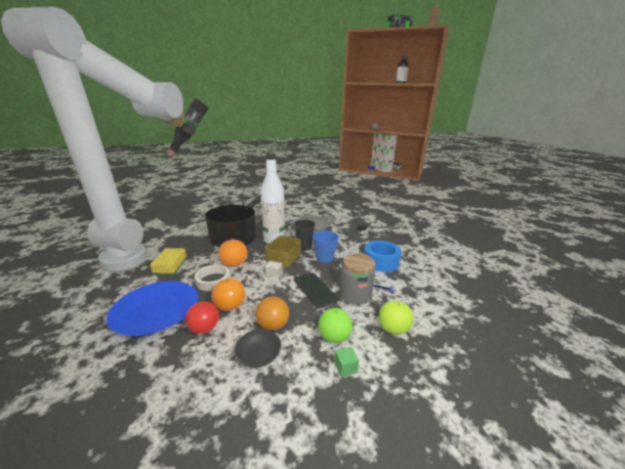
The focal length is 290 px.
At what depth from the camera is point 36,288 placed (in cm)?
77.6

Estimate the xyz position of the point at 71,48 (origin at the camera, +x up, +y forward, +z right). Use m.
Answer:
(0.401, 0.634, -0.519)

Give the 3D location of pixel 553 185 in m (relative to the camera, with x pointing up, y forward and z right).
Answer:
(0.295, 1.760, 1.441)

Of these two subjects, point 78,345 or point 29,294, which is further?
point 29,294

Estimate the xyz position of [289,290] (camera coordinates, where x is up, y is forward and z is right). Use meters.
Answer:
(-0.151, 0.791, -0.062)

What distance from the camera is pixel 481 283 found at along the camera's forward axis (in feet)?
2.750

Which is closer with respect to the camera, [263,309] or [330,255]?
[263,309]

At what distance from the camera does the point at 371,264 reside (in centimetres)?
71.6

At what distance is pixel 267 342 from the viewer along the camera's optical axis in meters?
0.621

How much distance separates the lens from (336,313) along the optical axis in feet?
2.021

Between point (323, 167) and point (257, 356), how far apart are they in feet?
5.295

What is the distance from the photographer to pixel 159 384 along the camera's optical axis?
53.6cm

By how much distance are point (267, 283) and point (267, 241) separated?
0.244m

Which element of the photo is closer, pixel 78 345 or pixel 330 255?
pixel 78 345

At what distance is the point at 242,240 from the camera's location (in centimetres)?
99.6

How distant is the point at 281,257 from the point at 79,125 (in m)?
0.591

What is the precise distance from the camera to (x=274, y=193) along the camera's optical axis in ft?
3.111

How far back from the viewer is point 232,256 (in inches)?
33.36

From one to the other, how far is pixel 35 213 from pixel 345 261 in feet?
4.366

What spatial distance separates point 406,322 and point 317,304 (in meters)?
0.216

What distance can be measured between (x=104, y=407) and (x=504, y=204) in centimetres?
165.2
